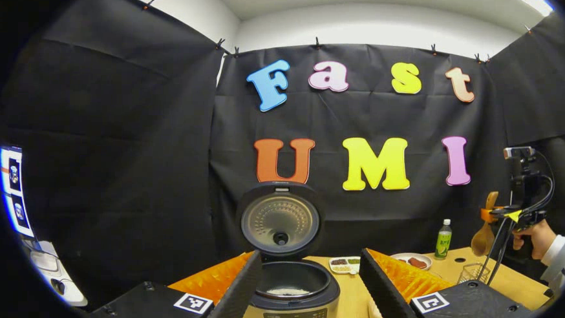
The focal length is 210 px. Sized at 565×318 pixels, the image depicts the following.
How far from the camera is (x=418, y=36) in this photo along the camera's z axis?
105.5 centimetres

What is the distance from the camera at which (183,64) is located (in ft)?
2.927

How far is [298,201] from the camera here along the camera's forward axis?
0.470 m

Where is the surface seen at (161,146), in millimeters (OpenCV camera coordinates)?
(-568, -70, 839)

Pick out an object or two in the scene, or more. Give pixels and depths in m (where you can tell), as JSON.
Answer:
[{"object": "wire chopstick holder", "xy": [472, 272]}, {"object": "rice cooker", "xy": [290, 304], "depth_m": 0.289}]

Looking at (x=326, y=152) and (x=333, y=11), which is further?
(x=333, y=11)

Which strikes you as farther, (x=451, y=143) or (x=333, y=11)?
(x=333, y=11)

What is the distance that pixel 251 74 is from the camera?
1143mm

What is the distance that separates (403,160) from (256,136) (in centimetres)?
77.3

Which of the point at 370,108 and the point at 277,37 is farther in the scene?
the point at 277,37

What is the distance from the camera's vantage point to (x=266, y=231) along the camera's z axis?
1.599ft

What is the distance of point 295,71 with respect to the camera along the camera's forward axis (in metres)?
1.094

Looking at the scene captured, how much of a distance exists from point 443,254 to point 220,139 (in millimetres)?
1255

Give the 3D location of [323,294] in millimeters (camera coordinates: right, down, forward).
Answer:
(66, 300, 313)

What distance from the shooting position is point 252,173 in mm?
1053

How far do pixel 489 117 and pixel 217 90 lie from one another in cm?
164.8

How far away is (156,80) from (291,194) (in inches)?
34.21

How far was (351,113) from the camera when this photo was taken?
0.998 metres
